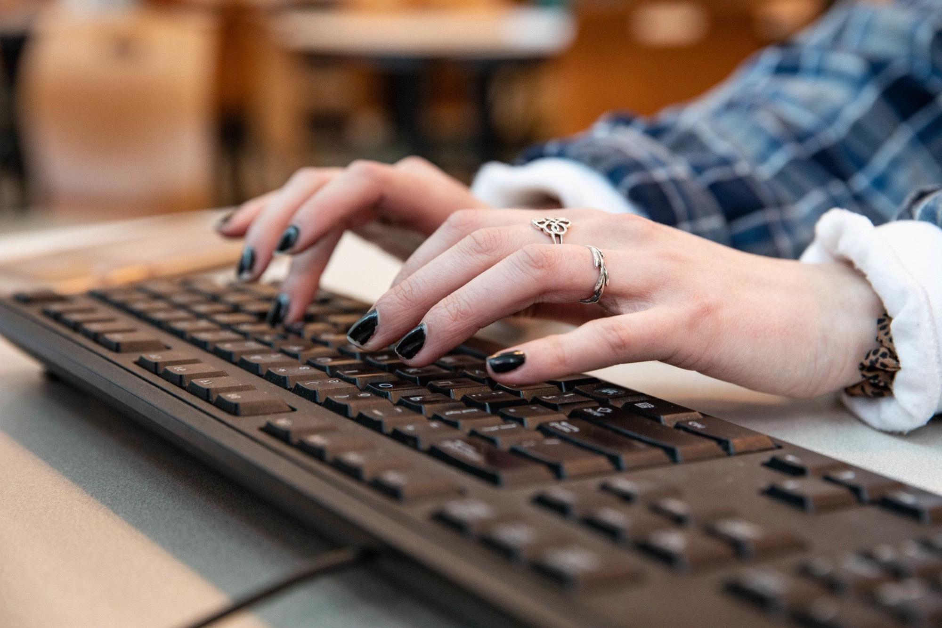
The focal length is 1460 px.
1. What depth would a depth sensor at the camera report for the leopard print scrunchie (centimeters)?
48.6
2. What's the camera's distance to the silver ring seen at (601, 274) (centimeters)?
47.4
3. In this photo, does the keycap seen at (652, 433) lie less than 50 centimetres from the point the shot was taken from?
Yes
